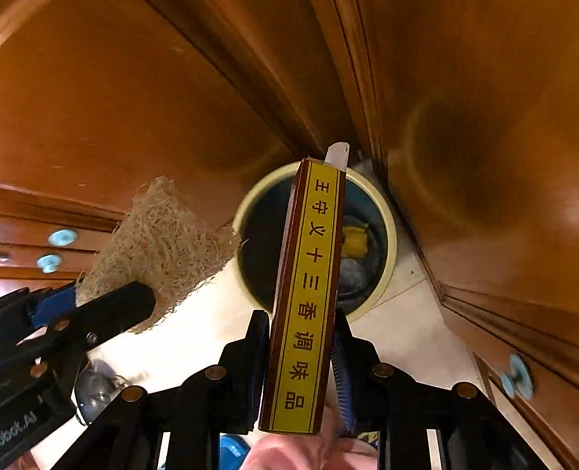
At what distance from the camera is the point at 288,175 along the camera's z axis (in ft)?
1.519

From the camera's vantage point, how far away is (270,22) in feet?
0.685

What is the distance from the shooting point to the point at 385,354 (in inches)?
21.26

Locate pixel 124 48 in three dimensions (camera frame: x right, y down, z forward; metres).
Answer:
(-0.136, -0.156, 0.162)

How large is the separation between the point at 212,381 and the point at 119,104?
0.853 ft

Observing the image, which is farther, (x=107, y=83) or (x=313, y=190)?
(x=107, y=83)

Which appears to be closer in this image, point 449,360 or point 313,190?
point 313,190

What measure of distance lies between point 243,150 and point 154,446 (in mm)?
387

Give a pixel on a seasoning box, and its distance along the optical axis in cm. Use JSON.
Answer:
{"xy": [307, 294], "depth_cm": 10.1}

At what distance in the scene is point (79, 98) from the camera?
0.173 m

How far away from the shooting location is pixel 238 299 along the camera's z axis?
2.265 feet

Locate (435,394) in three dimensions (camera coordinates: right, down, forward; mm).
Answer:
(44, 47, 66)

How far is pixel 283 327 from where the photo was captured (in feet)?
0.309

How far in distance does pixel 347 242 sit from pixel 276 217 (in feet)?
0.516

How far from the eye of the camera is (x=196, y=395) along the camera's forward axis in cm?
6.4

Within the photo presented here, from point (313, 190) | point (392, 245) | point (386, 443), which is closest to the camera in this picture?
point (386, 443)

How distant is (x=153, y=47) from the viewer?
0.178 meters

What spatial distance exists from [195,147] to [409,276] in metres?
0.467
